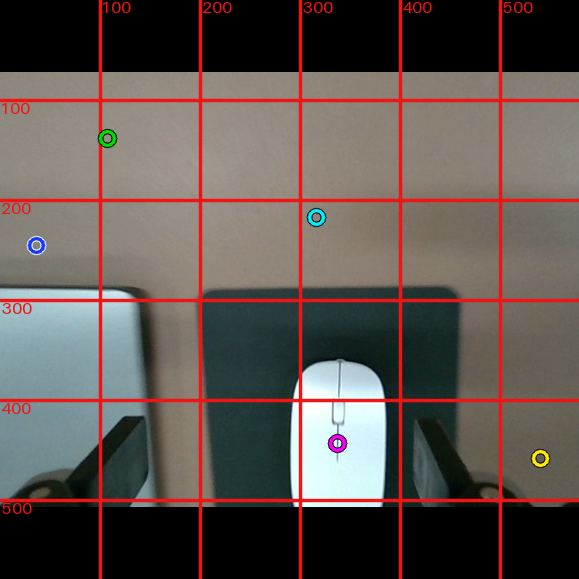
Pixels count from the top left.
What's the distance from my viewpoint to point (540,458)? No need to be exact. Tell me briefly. Approximately 28 centimetres.
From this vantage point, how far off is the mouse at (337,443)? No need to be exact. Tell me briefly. 28 centimetres or so.
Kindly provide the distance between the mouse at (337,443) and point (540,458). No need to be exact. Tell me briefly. About 13 centimetres, straight-line.
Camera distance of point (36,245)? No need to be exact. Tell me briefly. 29 centimetres from the camera.
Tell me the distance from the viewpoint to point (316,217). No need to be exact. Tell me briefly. Depth: 27 centimetres.
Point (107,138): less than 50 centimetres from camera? yes
